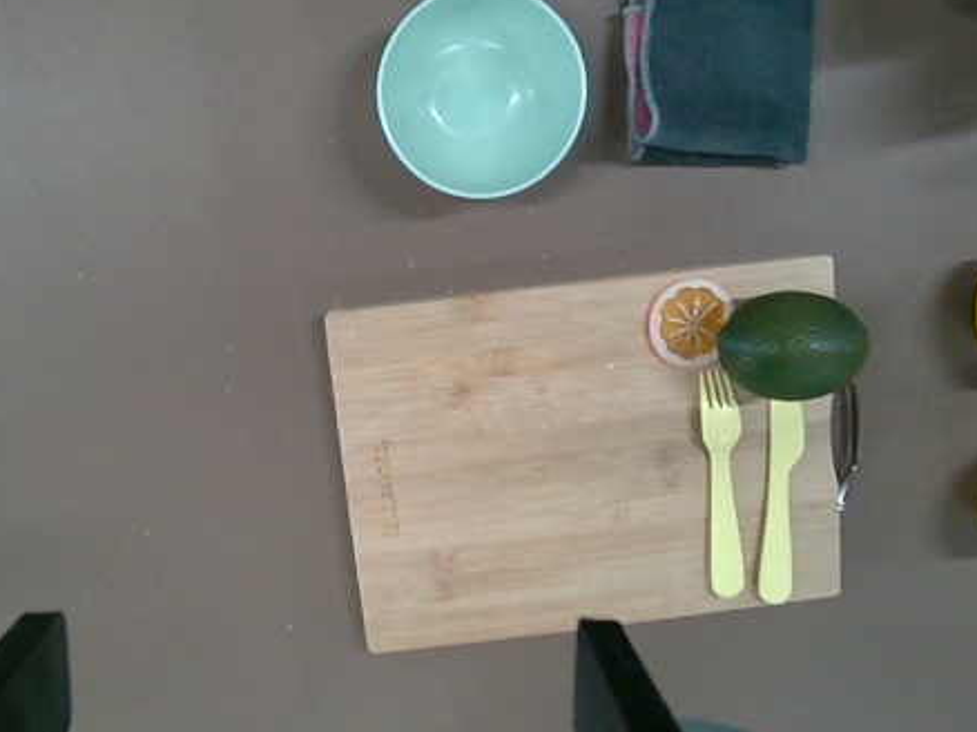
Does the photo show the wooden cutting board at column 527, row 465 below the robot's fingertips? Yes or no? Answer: no
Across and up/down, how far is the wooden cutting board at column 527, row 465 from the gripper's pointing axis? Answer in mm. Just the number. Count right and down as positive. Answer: 107, 79
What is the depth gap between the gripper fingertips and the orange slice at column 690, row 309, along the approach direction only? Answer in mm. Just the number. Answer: 388
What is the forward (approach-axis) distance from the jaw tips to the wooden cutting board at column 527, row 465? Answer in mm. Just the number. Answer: 397
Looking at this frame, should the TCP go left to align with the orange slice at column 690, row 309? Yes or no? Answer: no
